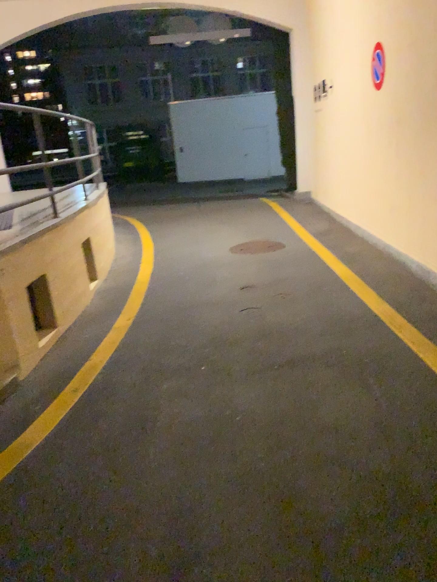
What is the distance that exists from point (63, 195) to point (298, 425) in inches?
120

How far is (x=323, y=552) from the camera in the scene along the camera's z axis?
172cm

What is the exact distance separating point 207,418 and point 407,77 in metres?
3.79

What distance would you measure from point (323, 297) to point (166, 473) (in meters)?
2.51

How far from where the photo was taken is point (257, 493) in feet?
6.66

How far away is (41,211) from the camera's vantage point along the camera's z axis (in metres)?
4.12

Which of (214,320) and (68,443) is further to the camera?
(214,320)

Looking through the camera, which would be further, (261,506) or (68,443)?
(68,443)

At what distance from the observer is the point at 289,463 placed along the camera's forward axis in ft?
7.16

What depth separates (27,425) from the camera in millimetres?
2729

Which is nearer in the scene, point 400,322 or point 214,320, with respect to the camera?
point 400,322

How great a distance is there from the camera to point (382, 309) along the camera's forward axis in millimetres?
3910

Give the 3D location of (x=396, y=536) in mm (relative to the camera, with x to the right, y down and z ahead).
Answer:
(647, 914, 1751)

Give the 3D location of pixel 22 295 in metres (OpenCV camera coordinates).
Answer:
(-1.33, 0.07, 3.29)

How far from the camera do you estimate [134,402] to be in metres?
2.87

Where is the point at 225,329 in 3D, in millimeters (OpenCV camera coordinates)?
(62, 356, 3814)

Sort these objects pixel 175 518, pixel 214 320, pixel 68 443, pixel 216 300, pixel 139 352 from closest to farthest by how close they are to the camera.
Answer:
pixel 175 518
pixel 68 443
pixel 139 352
pixel 214 320
pixel 216 300

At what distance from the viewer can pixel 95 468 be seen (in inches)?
90.9

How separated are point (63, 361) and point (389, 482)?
2388 millimetres

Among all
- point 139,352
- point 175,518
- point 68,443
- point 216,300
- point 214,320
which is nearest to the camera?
point 175,518

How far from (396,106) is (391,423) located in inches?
142

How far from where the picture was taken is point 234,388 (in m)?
2.90

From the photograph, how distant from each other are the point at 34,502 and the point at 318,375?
1703mm
